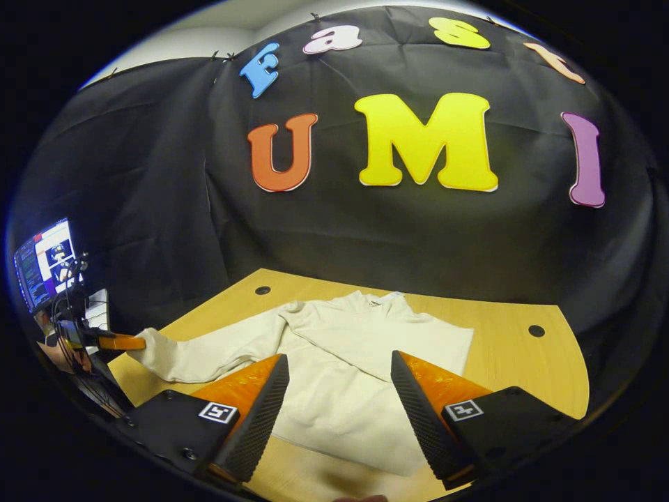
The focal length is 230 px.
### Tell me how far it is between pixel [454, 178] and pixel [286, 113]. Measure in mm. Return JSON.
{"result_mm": 587}

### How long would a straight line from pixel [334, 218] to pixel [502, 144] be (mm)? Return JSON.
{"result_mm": 542}

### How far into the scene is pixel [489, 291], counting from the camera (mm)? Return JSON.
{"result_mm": 538}

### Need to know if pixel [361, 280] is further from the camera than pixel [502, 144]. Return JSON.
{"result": true}

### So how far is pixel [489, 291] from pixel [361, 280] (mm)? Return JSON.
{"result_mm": 417}

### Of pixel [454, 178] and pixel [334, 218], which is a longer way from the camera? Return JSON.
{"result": "pixel [334, 218]"}

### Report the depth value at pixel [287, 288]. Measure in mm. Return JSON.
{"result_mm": 755}

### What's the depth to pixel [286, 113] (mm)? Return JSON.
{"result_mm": 620}

